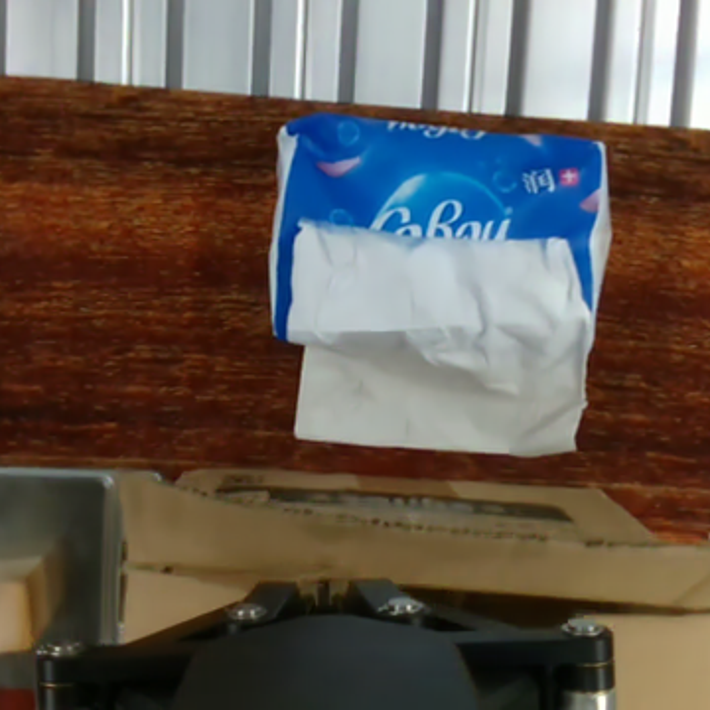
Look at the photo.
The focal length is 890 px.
the blue-and-white tissue packet width (real): 14 cm
